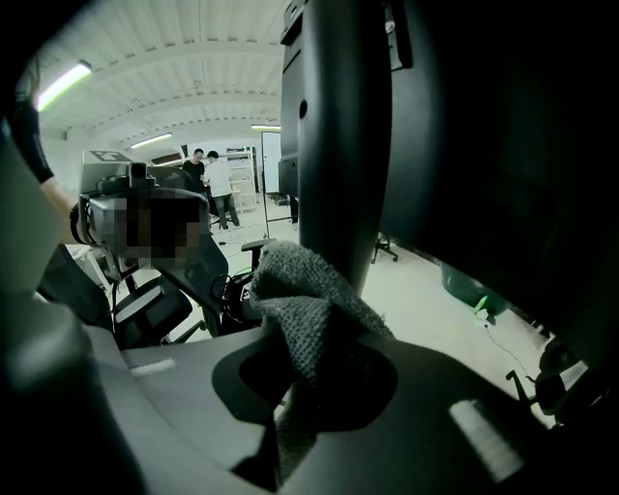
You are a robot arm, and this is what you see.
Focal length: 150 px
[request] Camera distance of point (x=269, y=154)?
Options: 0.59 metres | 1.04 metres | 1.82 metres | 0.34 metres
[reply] 1.82 metres
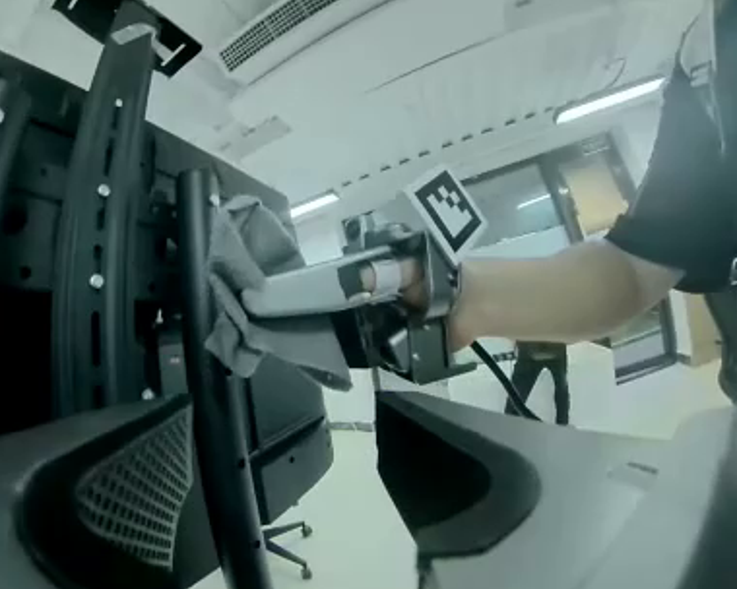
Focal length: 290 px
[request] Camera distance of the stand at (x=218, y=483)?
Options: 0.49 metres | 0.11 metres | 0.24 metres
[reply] 0.24 metres
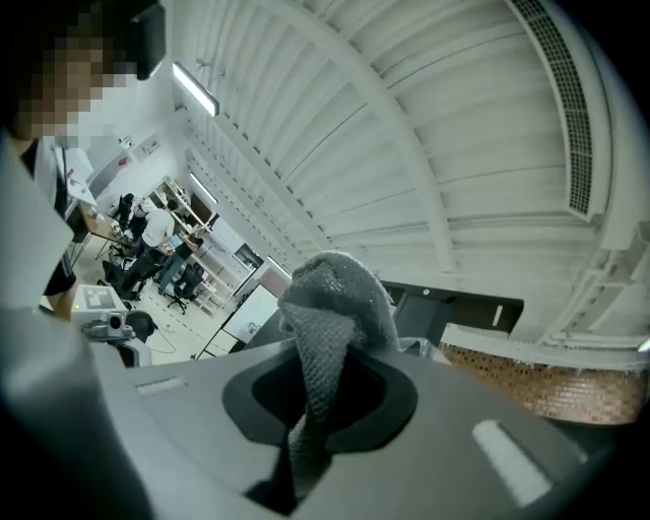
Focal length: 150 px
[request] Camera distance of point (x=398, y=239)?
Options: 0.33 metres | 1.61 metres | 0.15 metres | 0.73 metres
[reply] 1.61 metres
